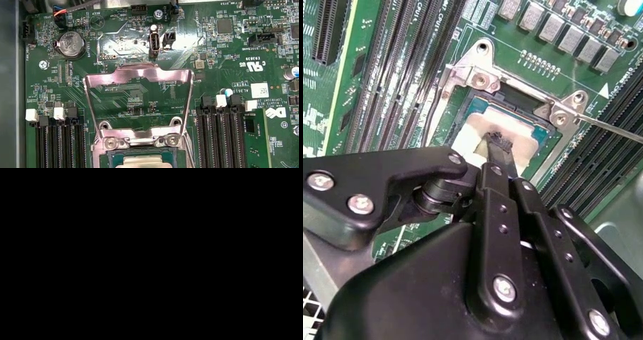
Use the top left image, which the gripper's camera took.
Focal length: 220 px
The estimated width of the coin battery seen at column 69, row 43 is 2 cm.
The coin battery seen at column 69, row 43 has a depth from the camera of 17 cm.
